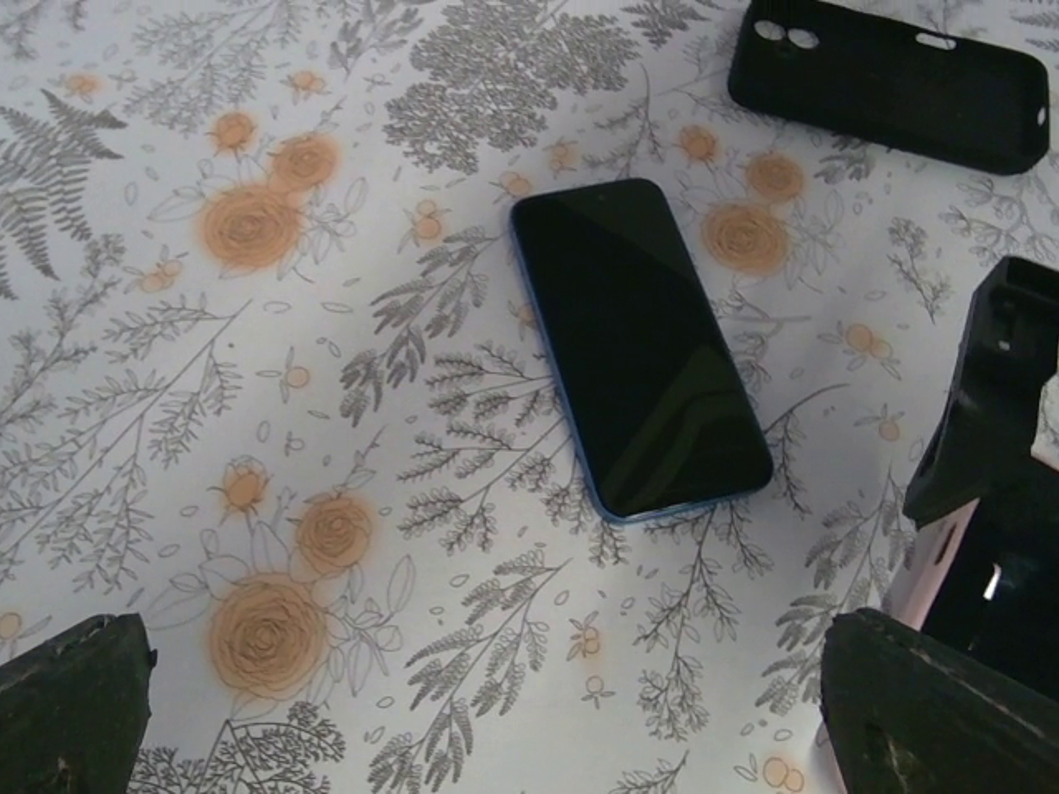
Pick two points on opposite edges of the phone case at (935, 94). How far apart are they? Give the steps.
Physical span ~ 15.3 cm
Edges: (738, 44), (1048, 123)
Apparent span = sqrt((1048 - 738)**2 + (123 - 44)**2) = 320 px
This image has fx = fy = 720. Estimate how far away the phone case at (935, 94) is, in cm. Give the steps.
Distance = focal length * physical span / apparent span = 720 * 15.3 / 320 = 34.4 cm
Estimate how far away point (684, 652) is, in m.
0.25
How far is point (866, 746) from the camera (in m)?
0.09
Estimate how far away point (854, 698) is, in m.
0.09
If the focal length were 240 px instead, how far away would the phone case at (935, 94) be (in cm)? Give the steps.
Distance = focal length * physical span / apparent span = 240 * 15.3 / 320 = 11.5 cm
